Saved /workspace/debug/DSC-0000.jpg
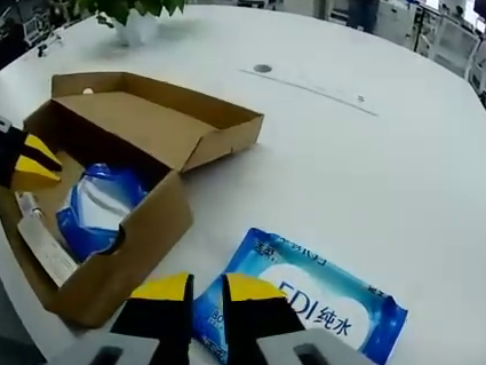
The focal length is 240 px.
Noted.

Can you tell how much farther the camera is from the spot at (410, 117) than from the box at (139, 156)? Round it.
0.18 m

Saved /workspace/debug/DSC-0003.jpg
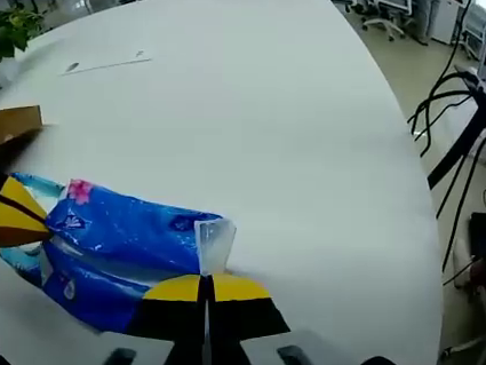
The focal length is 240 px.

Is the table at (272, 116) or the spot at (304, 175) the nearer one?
The spot at (304, 175)

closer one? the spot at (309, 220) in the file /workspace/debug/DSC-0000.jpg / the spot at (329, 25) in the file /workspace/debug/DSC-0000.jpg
The spot at (309, 220) in the file /workspace/debug/DSC-0000.jpg

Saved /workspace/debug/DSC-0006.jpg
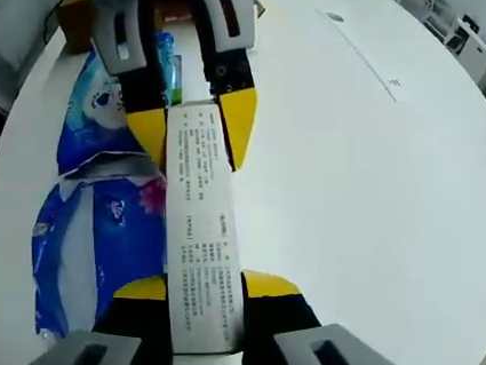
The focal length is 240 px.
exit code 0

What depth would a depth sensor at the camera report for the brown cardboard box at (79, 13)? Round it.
0.21 m

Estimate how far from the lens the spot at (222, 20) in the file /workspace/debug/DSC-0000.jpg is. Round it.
0.73 m

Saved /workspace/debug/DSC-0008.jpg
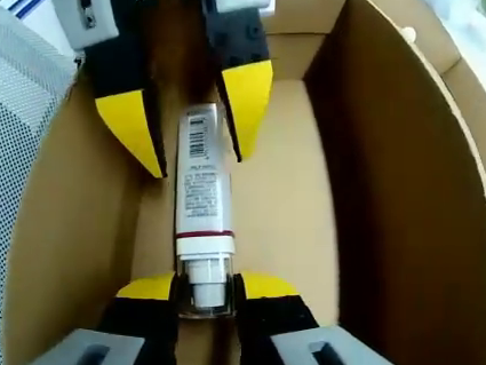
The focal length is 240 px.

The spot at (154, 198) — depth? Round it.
0.15 m

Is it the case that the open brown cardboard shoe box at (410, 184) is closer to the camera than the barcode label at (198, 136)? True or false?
True

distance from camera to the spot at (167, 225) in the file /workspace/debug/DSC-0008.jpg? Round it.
0.14 m

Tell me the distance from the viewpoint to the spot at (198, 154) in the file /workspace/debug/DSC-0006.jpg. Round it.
0.11 m

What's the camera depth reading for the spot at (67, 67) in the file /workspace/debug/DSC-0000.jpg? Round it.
0.58 m

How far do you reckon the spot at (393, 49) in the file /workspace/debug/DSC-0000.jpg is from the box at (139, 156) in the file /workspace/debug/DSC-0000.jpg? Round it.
0.87 m

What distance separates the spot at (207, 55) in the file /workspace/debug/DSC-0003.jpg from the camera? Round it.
0.39 m

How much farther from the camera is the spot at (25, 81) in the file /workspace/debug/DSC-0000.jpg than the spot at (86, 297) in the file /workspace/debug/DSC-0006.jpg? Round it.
0.47 m

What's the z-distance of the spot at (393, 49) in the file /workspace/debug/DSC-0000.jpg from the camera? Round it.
0.63 m

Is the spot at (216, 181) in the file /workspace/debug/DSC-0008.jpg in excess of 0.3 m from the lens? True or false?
False

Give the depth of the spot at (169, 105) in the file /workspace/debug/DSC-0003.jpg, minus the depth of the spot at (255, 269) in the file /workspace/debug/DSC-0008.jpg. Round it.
0.19 m

